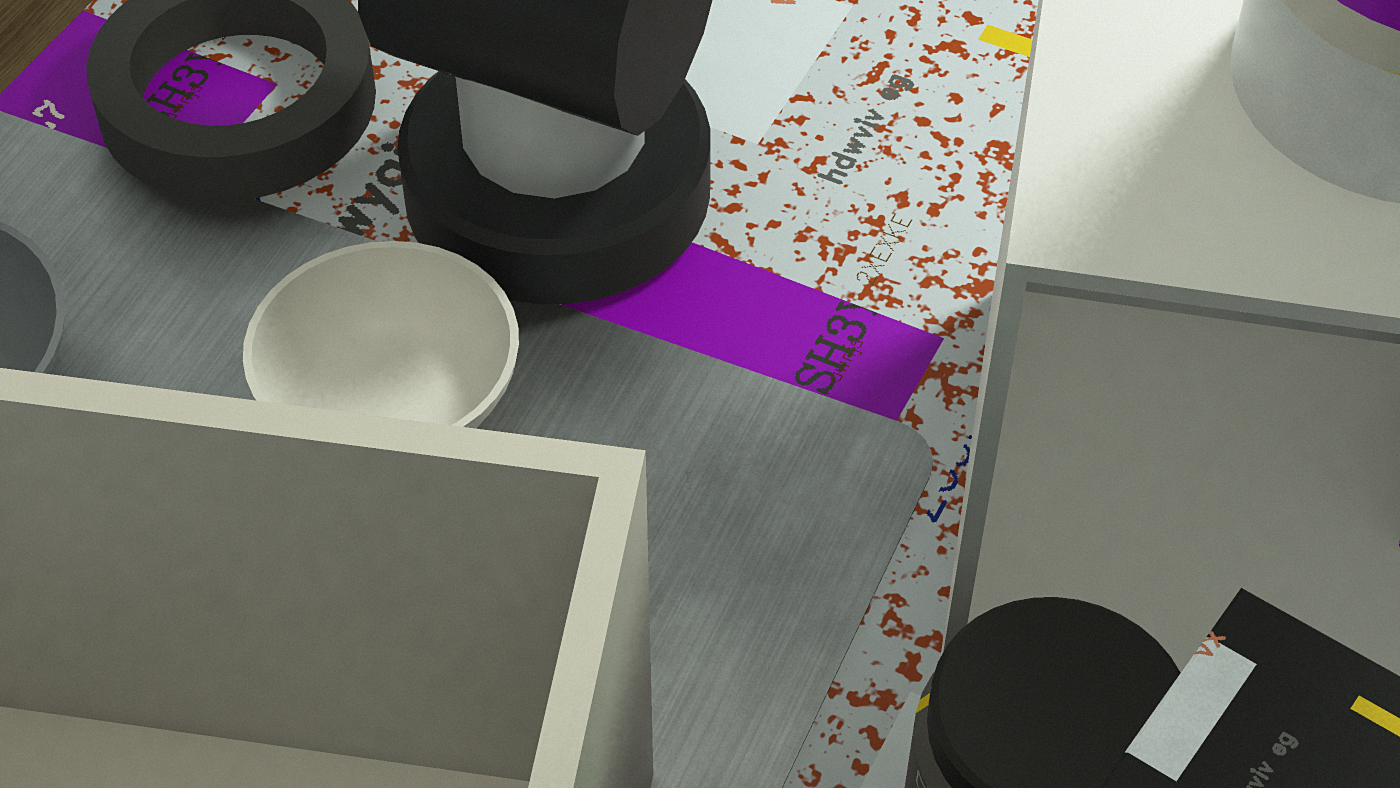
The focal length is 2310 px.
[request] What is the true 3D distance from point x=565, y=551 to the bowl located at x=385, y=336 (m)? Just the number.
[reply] 0.238
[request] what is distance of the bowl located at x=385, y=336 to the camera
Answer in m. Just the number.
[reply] 0.838
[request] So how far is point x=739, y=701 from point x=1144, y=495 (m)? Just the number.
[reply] 0.161
